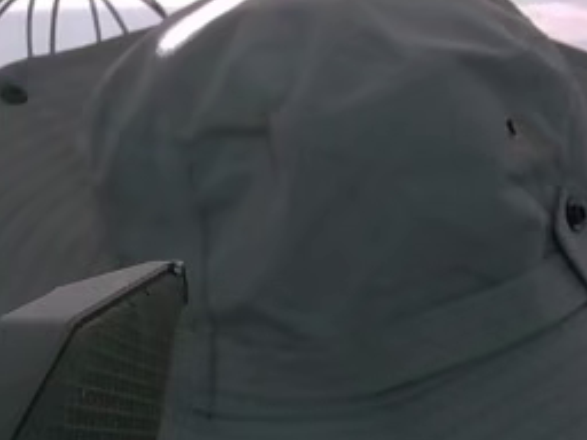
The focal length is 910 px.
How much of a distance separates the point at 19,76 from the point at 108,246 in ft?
0.265

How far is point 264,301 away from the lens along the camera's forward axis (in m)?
0.184

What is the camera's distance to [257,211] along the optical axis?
0.598ft

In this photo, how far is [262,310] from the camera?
0.604 feet

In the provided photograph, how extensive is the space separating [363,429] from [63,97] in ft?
0.407

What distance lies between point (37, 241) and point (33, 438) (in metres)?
0.145

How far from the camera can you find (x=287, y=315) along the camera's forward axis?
18.3cm

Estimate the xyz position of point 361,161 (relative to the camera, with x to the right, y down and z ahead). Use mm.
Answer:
(14, -11, 177)

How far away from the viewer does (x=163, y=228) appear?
188 mm

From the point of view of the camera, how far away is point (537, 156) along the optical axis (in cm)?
18.1

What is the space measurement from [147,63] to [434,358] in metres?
0.084

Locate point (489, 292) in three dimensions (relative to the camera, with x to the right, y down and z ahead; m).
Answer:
(0.041, 0.015, 0.184)

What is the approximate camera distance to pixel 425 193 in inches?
6.94

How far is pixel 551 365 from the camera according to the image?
18.1 centimetres

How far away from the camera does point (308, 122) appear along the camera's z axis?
0.178 metres

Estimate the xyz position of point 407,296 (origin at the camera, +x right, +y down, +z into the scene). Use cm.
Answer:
(2.3, 1.6, 18.2)

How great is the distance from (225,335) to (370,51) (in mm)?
64
